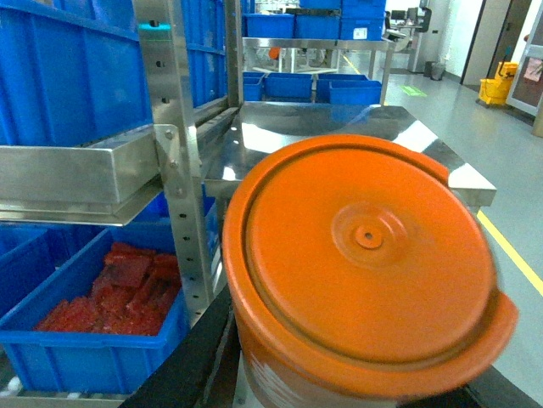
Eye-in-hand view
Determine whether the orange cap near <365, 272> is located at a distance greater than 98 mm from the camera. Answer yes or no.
No
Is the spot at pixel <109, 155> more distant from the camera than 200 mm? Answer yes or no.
Yes
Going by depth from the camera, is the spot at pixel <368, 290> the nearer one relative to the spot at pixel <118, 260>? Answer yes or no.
Yes
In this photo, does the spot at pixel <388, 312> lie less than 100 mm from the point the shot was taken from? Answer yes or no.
Yes
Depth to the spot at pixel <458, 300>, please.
Approximately 61 mm
